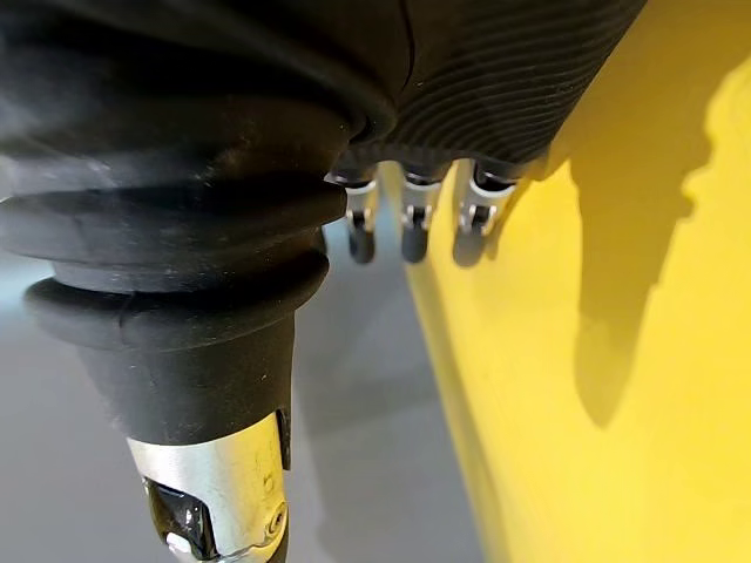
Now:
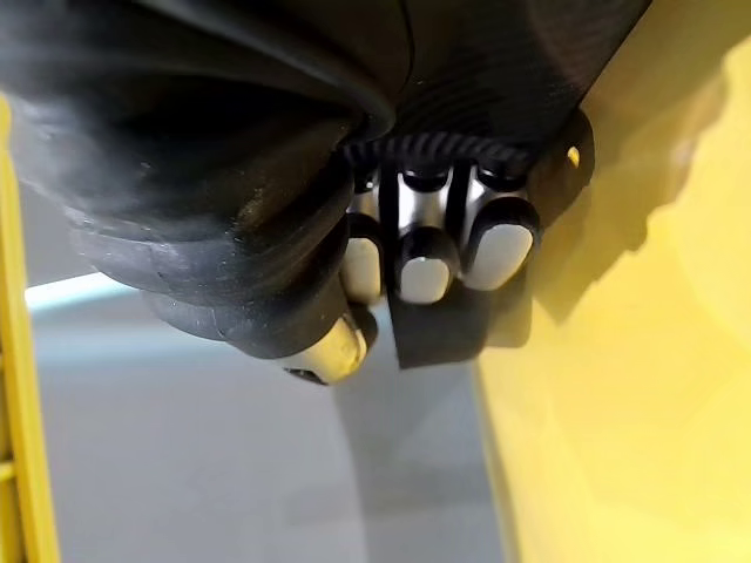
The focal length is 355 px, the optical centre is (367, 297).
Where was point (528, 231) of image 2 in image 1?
moved
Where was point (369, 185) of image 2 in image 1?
moved
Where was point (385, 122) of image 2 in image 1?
on the gripper
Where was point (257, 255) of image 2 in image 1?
on the gripper
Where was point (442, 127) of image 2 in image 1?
moved
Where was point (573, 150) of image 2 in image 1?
moved
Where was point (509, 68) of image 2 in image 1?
on the gripper
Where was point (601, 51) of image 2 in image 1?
on the gripper
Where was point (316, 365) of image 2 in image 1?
on the gripper
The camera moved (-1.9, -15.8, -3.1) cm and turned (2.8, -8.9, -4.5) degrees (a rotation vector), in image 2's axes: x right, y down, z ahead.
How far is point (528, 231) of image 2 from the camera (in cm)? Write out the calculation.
Same point in image 1: it moved, so can't triangulate
Depth ≈ 10.8 cm
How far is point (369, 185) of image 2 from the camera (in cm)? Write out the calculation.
Same point in image 1: it moved, so can't triangulate
Depth ≈ 10.1 cm
